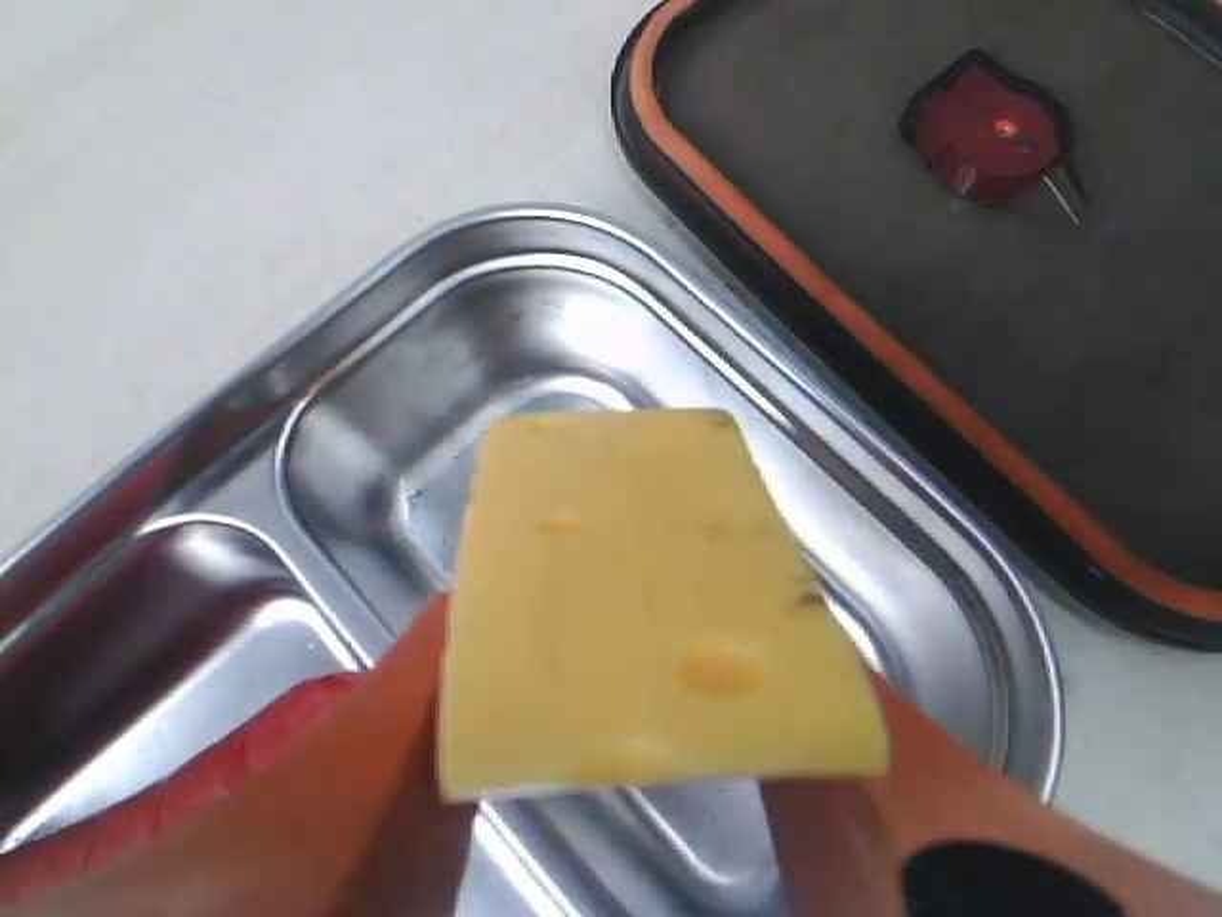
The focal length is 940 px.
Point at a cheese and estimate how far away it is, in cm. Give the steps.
Pixel: (646, 635)
Opposite edges: (448, 609), (816, 586)
Apparent span = √((816 - 448)² + (609 - 586)²) = 369 px
Physical span ≈ 3.2 cm
Depth = focal length × physical span / apparent span = 940 × 3.2 / 369 = 8.2 cm
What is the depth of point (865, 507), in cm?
18.0
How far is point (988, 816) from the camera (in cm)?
7.1
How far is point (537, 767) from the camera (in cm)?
6.5
